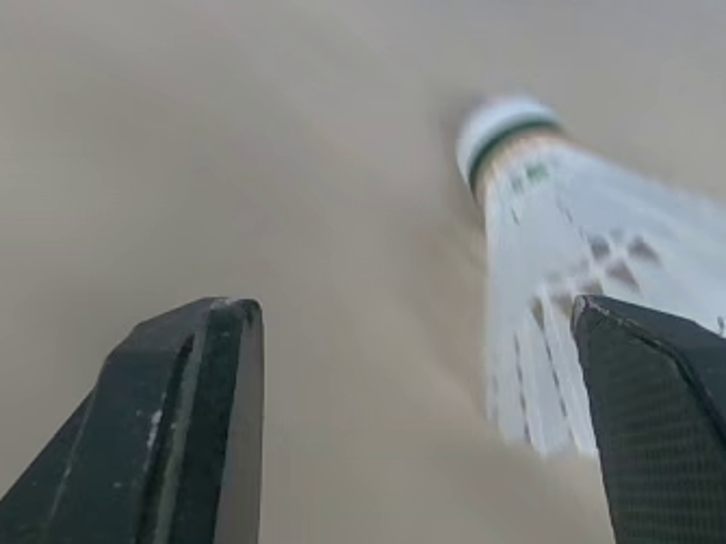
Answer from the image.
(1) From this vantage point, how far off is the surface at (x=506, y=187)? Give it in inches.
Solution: about 7.0 inches
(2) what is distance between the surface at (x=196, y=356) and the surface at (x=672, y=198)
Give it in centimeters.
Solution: about 13.4 centimeters
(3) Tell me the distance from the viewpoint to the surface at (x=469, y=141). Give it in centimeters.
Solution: about 19.4 centimeters
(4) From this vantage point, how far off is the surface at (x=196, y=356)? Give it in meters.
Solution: about 0.075 meters
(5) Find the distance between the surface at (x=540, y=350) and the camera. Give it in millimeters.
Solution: about 172 millimeters
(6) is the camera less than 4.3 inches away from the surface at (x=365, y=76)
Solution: no
